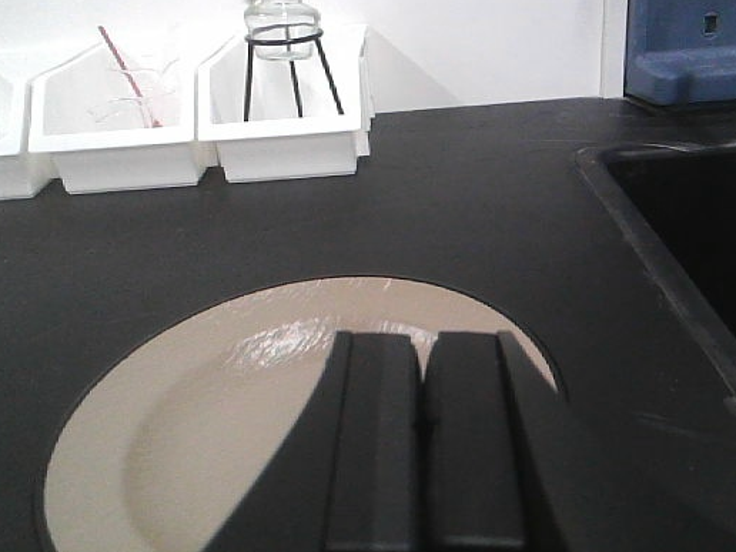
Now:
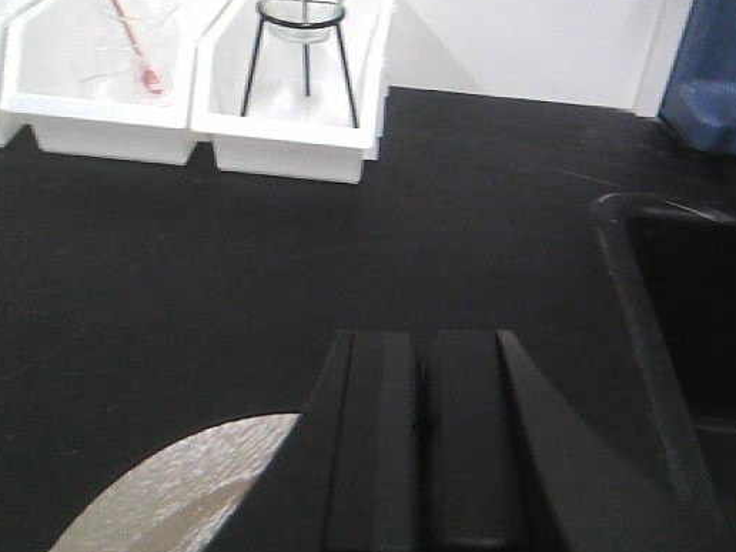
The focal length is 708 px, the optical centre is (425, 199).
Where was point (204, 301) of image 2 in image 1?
[225, 262]
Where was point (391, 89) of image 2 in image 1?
[377, 113]
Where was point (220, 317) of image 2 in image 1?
[240, 270]
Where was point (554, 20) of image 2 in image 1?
[510, 25]
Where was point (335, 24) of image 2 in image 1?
[315, 39]
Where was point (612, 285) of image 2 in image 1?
[598, 203]
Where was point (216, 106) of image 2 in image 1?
[218, 119]
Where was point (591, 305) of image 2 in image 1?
[581, 217]
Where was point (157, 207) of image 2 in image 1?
[175, 213]
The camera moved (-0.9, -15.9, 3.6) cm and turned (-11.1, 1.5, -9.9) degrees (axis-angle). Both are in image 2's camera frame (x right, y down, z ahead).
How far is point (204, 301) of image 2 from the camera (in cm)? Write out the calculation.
Same point in image 1: (225, 262)
Lens distortion: small
Without the rotation = (225, 262) rotated by (11.1, -1.5, 9.9) degrees = (207, 87)
Disparity in y = 87 - 301 = -214 px
Pixels from centre = 87 - 199 = -112 px
Depth = (focal length * move down - pixels from centre * move ahead) / disparity = (708 * (-15.9) - (-112) * 3.6) / (-214) = (-11257.2 - (-403.2)) / (-214) = -10854 / (-214) = 50.7 cm
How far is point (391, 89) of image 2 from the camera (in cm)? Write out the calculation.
Same point in image 1: (377, 113)
Lens distortion: small
Without the rotation = (377, 113) rotated by (11.1, -1.5, 9.9) degrees = (384, -40)
Disparity in y = -40 - 89 = -129 px
Pixels from centre = -40 - 199 = -239 px
Depth = (focal length * move down - pixels from centre * move ahead) / disparity = (708 * (-15.9) - (-239) * 3.6) / (-129) = (-11257.2 - (-860.4)) / (-129) = -10396.8 / (-129) = 80.6 cm
